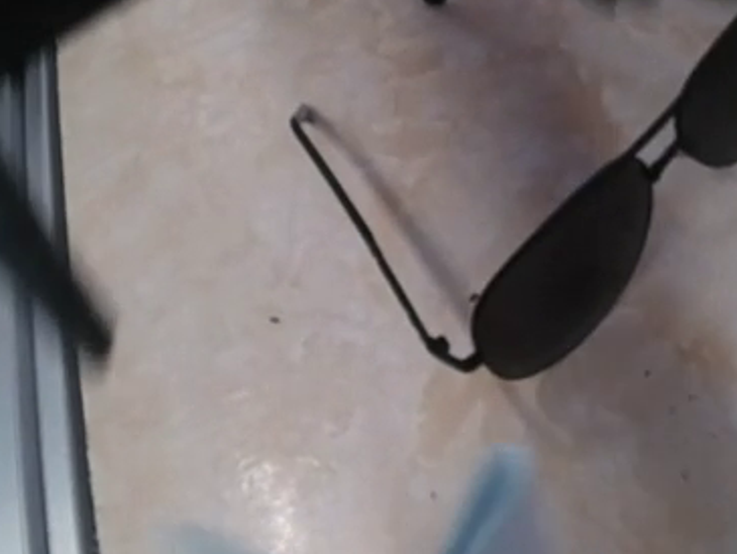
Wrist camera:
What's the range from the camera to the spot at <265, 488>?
0.284 metres
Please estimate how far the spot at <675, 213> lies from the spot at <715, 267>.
0.022 metres
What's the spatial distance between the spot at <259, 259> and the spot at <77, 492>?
0.092 metres
